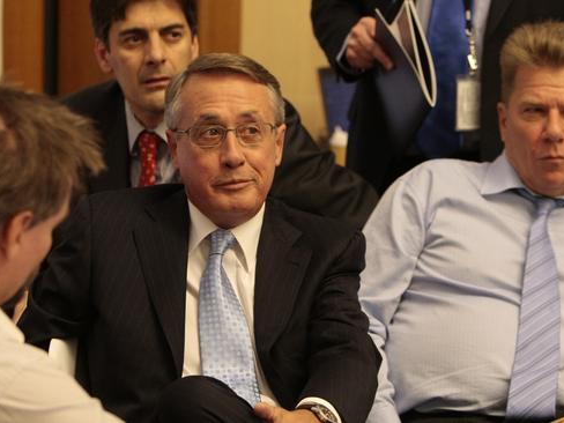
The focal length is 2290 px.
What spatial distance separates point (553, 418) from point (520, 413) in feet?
0.36

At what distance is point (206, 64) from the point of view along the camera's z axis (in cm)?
528

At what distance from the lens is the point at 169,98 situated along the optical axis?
5.43 metres

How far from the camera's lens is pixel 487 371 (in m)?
5.73

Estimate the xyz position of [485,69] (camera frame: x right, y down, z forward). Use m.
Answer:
(0.62, -0.43, 6.95)

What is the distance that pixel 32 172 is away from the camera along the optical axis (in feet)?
10.2

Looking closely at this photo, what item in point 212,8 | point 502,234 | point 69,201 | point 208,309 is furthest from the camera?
point 212,8

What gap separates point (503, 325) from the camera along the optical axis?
585cm

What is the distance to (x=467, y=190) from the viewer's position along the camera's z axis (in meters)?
6.16

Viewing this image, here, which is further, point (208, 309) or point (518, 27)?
point (518, 27)

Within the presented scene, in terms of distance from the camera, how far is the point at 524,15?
7058 millimetres

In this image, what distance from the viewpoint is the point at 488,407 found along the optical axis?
5695 millimetres

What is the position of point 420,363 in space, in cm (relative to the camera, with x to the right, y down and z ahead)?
(35, 39, 581)

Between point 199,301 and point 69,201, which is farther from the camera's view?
point 199,301

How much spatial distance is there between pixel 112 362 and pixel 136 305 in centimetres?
13

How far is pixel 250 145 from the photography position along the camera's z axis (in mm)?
5225

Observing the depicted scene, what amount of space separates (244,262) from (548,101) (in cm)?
125

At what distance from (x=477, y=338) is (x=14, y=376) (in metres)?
2.97

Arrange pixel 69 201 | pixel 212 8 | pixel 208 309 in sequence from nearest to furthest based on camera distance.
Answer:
pixel 69 201
pixel 208 309
pixel 212 8

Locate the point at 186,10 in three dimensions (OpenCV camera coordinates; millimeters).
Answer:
(-286, -602, 6860)

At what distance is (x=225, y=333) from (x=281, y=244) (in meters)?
0.31

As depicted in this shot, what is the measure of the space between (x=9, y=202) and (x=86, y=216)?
205cm

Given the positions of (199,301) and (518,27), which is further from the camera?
(518,27)
